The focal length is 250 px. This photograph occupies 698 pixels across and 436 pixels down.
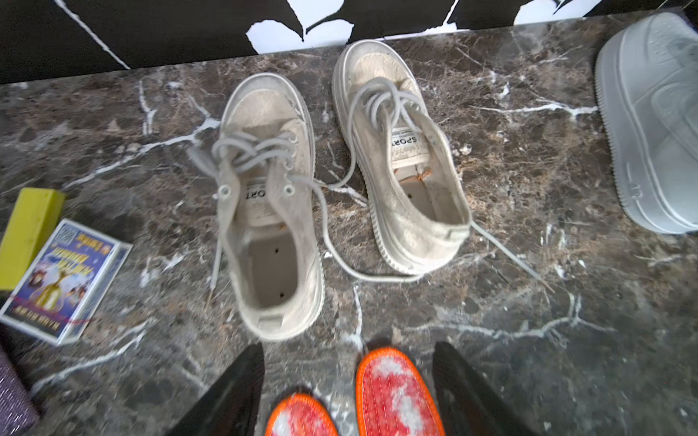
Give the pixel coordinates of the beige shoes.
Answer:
(270,213)

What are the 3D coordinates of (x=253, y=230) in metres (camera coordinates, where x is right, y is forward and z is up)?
(-0.087, 0.226, -0.010)

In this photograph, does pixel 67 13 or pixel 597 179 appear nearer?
pixel 67 13

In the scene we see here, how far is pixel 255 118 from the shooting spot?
0.805ft

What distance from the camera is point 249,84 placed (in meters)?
0.245

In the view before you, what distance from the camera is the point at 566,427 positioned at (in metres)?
0.248

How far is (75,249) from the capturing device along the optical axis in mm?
224

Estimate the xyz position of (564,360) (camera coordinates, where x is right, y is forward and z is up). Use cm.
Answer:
(22.1, 26.3, -13.7)

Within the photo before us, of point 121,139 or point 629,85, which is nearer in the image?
point 121,139

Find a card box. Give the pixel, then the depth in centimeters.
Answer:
(63, 281), 21.8 centimeters

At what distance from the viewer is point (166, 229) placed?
254mm

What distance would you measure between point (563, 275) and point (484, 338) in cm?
11.7

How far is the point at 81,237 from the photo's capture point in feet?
0.746

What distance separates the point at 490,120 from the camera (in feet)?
1.065

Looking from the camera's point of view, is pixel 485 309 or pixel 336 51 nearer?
pixel 485 309

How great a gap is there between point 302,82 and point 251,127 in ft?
0.363

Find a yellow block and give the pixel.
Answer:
(29, 236)

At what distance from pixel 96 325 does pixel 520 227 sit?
44.6 centimetres

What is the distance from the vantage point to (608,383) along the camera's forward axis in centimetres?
26.2

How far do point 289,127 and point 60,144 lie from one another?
260mm
